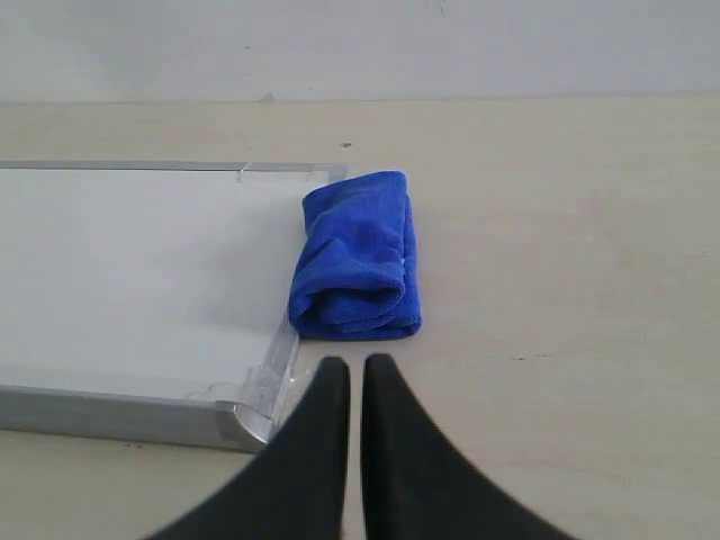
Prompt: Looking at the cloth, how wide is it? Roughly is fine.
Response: Approx. 0.09 meters.

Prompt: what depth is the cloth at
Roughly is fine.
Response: Approx. 0.37 meters.

